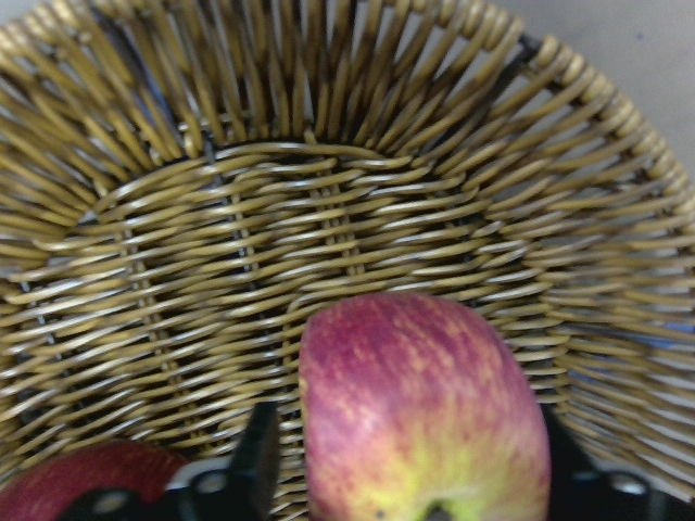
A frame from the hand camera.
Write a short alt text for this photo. A robot gripper around a red and yellow apple above a brown wicker basket, with another red apple at the lower left.
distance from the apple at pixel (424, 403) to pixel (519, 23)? roughly 3.2 in
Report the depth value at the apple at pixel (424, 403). roughly 3.9 in
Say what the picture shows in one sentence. The picture looks down into a woven brown basket, with a red and yellow apple between black gripper fingers and part of a second red apple at the lower left.
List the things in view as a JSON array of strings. ["red and yellow apple", "red apple", "wicker basket", "black gripper fingers"]
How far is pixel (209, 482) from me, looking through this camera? roughly 4.3 in
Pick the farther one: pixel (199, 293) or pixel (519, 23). pixel (199, 293)
